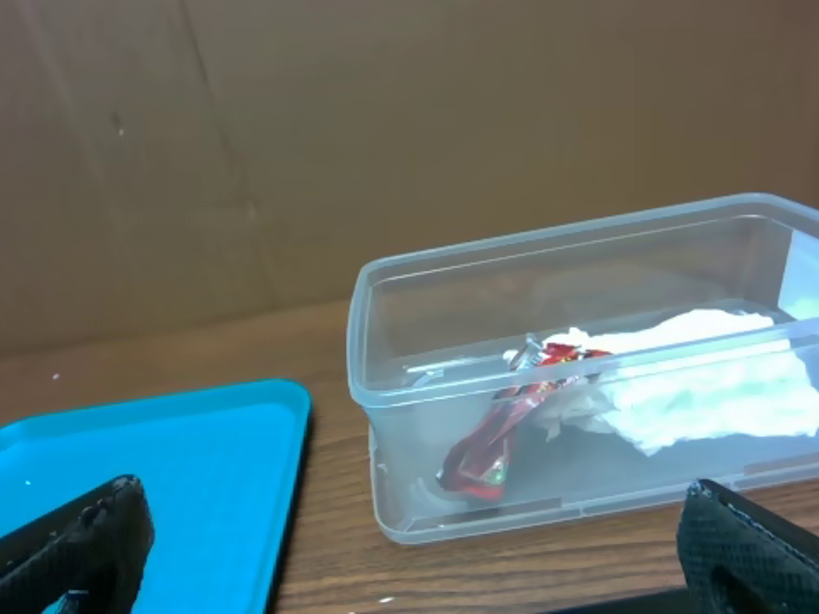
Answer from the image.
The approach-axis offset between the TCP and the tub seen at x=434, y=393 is 16 cm.
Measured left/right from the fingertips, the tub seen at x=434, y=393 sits 1 cm to the right.
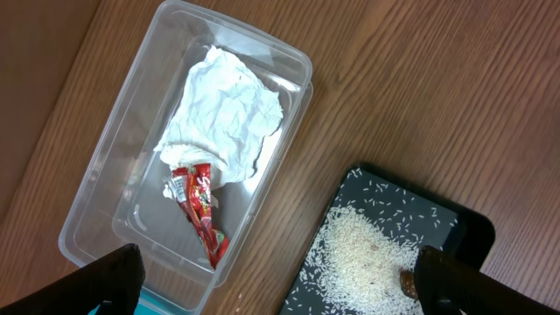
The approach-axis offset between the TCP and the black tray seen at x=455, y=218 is 23 cm.
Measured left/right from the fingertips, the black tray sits 23 cm to the right.
